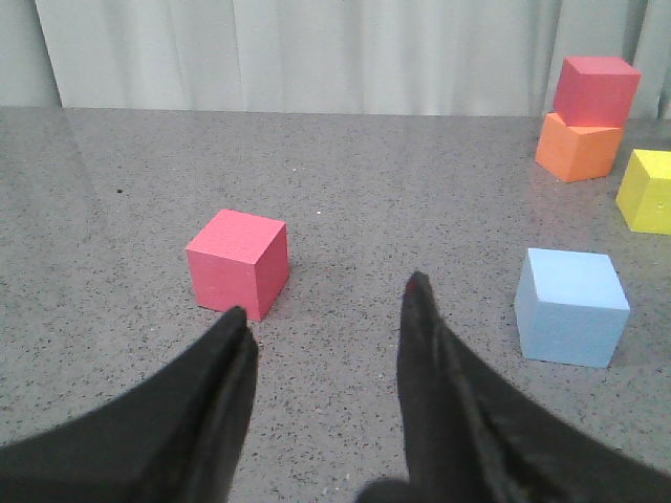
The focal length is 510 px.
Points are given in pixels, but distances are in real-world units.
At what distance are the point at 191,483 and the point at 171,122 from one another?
744 millimetres

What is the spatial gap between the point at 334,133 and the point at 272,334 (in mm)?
383

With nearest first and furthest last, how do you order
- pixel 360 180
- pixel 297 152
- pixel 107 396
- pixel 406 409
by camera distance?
pixel 406 409 < pixel 107 396 < pixel 360 180 < pixel 297 152

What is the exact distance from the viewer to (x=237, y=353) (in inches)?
4.04

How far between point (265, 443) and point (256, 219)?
0.585 ft

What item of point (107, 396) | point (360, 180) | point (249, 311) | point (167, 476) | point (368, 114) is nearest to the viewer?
point (167, 476)

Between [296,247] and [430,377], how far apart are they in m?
0.404

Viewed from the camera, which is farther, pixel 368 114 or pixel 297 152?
pixel 368 114

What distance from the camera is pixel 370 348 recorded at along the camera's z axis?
15.52 inches

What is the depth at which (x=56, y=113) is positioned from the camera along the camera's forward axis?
0.795 m

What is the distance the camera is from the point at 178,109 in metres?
0.802

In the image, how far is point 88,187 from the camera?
1.992ft

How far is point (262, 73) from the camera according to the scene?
2.476 feet

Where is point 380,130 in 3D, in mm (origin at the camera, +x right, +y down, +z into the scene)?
(62, -138, 726)

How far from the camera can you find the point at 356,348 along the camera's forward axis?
0.394 m

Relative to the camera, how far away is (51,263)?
48.8 cm

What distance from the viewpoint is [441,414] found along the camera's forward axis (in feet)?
0.305

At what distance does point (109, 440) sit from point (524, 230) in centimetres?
50.3

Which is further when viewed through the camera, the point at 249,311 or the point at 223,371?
the point at 249,311

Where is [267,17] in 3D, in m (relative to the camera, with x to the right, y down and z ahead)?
(-0.094, -0.289, 0.709)

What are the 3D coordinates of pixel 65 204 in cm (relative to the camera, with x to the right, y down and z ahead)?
(-30.0, -2.6, 57.5)

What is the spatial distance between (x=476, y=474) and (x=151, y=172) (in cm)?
61.8

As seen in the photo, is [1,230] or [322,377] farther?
[1,230]
